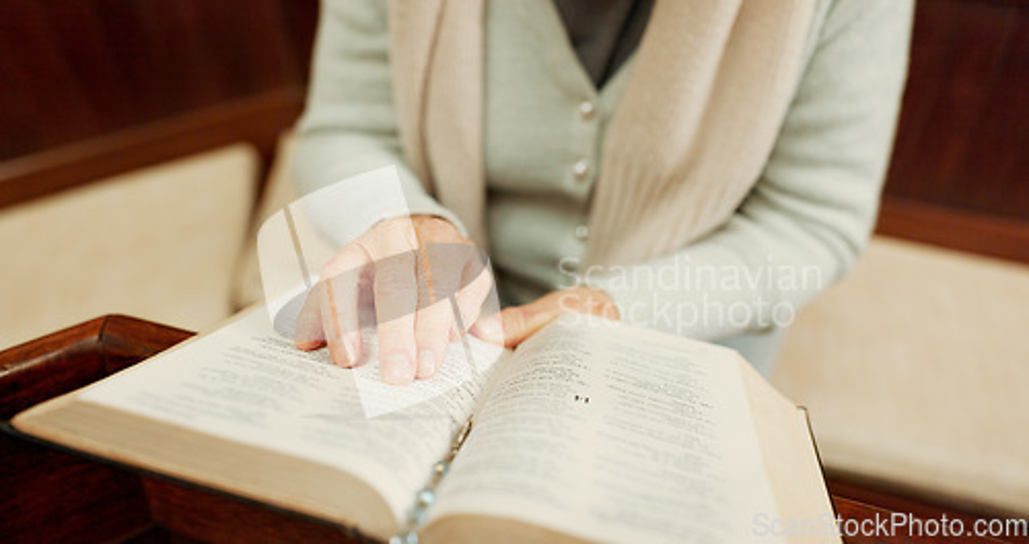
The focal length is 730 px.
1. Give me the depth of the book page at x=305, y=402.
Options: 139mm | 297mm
297mm
